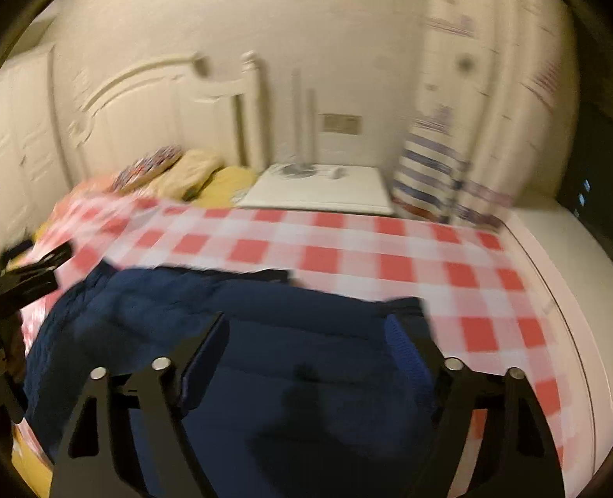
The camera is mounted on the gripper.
**Taking 40 in as the threshold, is the point at (477, 121) beyond it from the camera?**
no

**What's the z-distance of the point at (327, 102) from the camera? I need it in inches. Tell me briefly.**
35.6 in or so.

**Let me know the depth of the point at (423, 192). I need it in inches. Tell me briefly.**
29.2 in from the camera.

**between the point at (365, 292) and the point at (271, 66) which is further from camera
Tell me briefly.**
The point at (271, 66) is deeper.

**In three-dimensional space, how far apart are the point at (271, 66) and the point at (477, 121)? I need it in inches. Tell me briefly.**
About 33.0 in apart.

**Please tell me whether the point at (404, 355) or the point at (186, 89) is farther from the camera. Tell me briefly.**
That would be the point at (186, 89).

